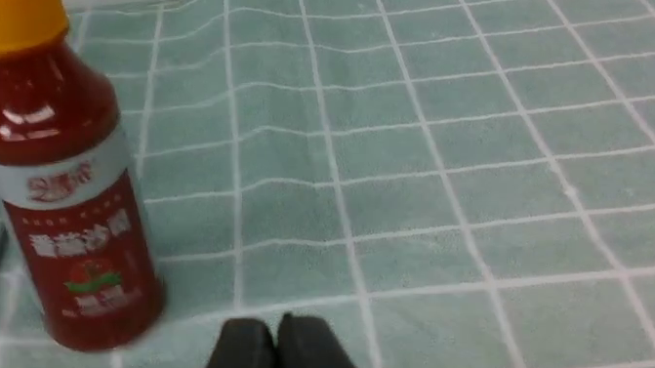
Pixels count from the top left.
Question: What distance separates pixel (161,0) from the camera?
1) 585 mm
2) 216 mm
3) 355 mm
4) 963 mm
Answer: 1

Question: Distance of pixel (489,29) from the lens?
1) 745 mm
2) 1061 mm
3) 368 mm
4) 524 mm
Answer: 4

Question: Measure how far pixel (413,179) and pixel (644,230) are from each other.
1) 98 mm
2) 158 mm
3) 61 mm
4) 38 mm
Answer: 1

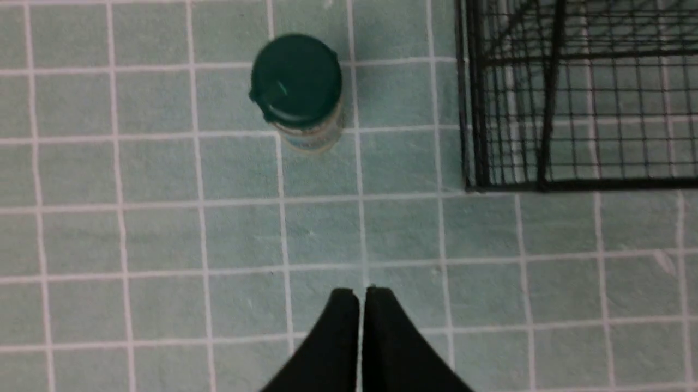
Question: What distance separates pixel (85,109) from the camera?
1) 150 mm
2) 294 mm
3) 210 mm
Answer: 2

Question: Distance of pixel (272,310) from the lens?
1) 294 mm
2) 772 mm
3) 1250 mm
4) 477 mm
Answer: 1

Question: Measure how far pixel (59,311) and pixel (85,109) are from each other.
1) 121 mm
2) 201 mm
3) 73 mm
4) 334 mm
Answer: 1

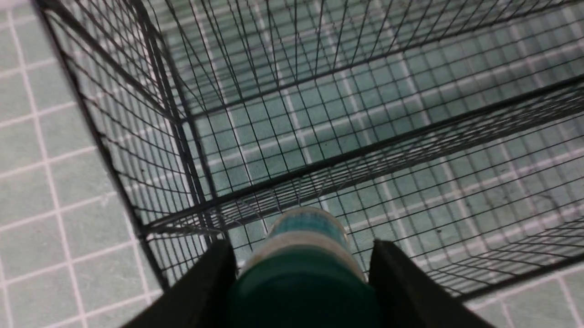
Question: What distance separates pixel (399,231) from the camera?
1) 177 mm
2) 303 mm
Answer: 2

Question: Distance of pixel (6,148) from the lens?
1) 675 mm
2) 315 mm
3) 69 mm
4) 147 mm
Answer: 2

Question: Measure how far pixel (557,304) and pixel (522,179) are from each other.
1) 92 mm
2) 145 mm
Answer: 1

